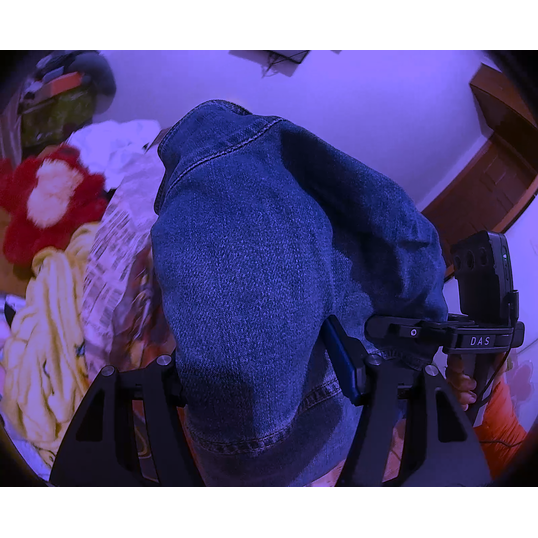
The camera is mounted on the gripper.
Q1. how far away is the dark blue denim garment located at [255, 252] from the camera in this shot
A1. 0.089 meters from the camera.

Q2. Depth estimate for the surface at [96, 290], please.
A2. 0.214 meters.

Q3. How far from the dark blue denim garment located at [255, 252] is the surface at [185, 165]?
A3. Around 0.062 meters.

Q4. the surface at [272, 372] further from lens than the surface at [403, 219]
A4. No

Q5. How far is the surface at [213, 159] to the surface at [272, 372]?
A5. It's about 0.105 meters.

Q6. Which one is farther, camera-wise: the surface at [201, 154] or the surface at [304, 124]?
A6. The surface at [304, 124] is further away.

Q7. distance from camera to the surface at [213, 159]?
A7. Depth: 0.093 meters.

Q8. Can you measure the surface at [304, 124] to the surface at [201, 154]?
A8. The distance is about 1.476 meters.

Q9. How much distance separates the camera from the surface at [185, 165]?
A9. Roughly 0.094 meters from the viewpoint.

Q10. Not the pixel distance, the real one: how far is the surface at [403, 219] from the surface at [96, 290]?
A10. My estimate is 0.351 meters.

